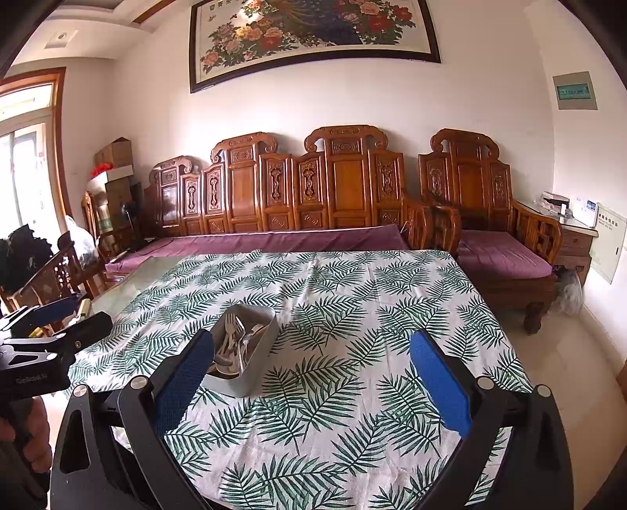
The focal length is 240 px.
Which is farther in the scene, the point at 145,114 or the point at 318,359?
the point at 145,114

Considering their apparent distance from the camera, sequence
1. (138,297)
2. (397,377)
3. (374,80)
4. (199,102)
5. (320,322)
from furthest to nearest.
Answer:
1. (199,102)
2. (374,80)
3. (138,297)
4. (320,322)
5. (397,377)

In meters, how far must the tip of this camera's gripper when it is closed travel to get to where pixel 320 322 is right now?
0.42

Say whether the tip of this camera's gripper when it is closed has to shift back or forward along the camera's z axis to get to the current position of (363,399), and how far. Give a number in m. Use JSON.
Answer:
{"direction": "forward", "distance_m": 0.219}

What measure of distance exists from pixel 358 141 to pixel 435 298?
1.14 meters

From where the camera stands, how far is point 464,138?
116.2 centimetres

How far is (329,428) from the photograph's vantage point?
1.005 ft

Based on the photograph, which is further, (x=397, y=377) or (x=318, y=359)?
(x=318, y=359)

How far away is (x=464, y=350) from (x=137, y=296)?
1.00 metres

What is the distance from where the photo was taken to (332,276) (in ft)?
2.38

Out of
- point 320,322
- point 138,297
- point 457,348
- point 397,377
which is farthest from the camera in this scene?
point 138,297

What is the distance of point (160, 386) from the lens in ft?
0.22

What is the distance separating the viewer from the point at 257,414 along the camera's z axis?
1.099ft

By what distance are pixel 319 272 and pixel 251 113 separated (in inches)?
52.23

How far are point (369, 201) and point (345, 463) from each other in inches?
54.10

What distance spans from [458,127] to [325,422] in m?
1.71

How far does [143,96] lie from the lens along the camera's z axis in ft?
4.59

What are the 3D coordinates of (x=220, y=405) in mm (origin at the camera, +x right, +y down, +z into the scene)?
(-161, 245, 349)

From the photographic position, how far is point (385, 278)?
27.06 inches

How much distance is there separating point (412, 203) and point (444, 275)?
21.06 inches

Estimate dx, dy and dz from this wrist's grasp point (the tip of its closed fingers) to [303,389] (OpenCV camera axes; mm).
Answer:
(-17, 179, 251)

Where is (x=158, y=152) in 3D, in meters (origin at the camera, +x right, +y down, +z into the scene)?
(-1.324, -0.965, 1.608)

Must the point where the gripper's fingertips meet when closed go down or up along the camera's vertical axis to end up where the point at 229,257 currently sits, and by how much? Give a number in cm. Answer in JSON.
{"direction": "up", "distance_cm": 6.6}

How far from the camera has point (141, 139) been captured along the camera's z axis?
157.3 cm

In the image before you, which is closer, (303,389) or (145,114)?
(303,389)

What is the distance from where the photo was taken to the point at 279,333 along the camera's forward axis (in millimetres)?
519

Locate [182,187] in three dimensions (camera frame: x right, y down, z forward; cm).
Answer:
(-102.3, -61.3, 164.5)
